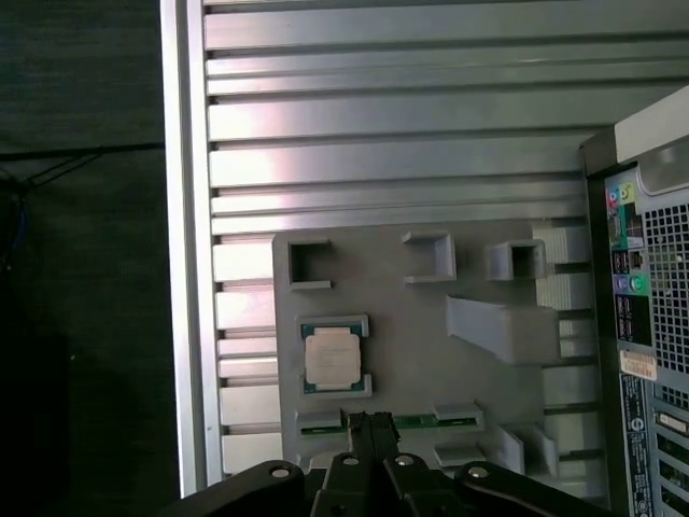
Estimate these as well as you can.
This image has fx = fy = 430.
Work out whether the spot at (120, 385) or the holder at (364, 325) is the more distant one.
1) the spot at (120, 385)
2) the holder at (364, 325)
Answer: 1
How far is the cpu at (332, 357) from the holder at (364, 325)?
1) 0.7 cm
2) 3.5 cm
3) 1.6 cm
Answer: 2
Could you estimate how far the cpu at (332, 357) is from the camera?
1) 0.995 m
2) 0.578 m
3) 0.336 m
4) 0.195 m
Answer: 3
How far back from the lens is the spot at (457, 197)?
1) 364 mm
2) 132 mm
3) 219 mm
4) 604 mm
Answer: 1
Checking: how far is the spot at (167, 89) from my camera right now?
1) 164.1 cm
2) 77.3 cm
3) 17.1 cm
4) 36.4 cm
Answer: 4
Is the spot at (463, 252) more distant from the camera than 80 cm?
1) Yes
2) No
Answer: 2
